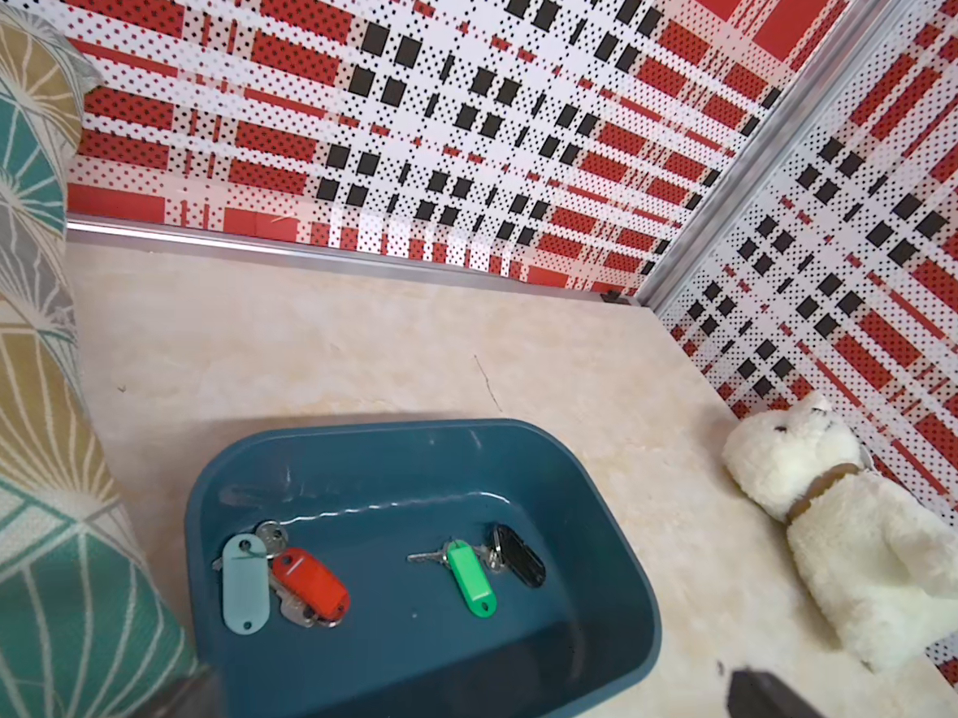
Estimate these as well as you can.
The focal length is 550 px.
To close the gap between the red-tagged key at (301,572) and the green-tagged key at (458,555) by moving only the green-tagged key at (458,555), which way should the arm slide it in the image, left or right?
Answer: left
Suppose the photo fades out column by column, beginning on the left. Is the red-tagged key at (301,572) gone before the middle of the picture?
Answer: yes
